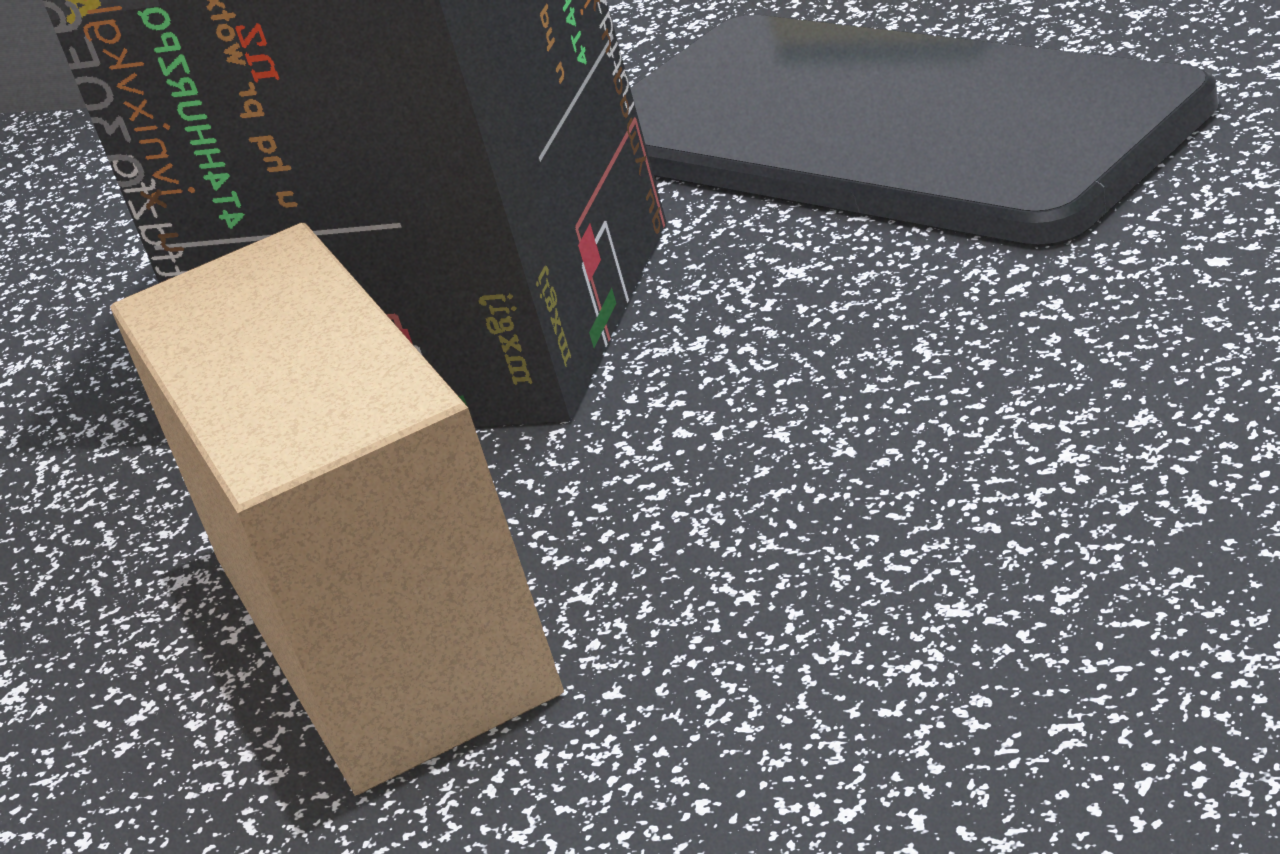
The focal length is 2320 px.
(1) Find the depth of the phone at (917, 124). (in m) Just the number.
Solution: 0.513
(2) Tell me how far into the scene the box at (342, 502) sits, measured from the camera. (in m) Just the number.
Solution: 0.355
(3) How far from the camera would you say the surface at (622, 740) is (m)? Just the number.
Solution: 0.375
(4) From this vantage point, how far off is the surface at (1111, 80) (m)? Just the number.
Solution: 0.508
